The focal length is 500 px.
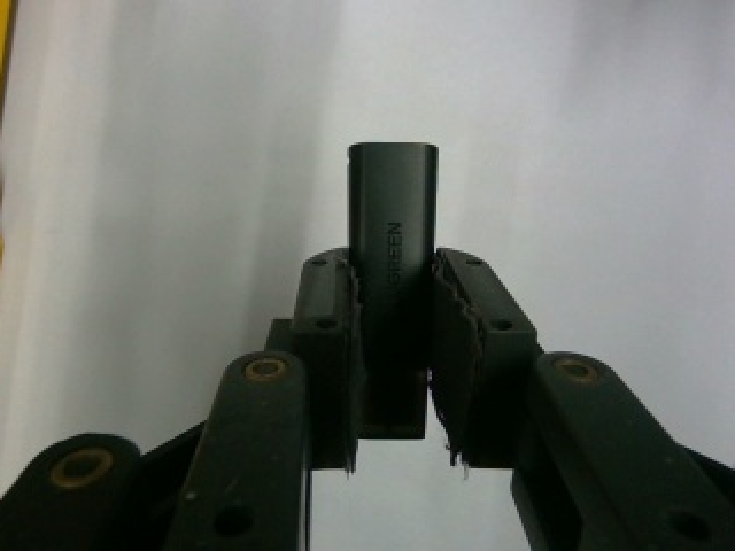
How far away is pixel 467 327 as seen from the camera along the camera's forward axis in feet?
0.249

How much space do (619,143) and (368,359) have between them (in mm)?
170

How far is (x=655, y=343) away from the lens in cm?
20.7

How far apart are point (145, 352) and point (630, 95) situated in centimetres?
22.5

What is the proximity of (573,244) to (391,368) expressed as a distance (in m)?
0.142

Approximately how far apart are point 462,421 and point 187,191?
0.164 m

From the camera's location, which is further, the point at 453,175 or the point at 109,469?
the point at 453,175

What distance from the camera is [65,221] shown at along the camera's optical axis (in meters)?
0.199

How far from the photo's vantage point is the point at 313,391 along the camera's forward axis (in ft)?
0.239

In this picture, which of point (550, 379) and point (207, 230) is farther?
point (207, 230)

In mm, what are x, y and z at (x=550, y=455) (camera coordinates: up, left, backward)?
(-23, -24, -66)

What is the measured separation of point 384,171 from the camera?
3.48 inches

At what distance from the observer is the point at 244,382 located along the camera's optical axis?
6.4cm

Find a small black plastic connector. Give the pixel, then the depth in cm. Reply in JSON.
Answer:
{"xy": [391, 230], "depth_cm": 9.0}

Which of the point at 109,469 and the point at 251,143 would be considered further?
the point at 251,143

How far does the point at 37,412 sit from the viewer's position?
0.196m

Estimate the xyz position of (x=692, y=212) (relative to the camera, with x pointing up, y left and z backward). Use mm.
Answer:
(26, -133, -209)

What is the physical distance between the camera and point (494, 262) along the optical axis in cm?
20.5
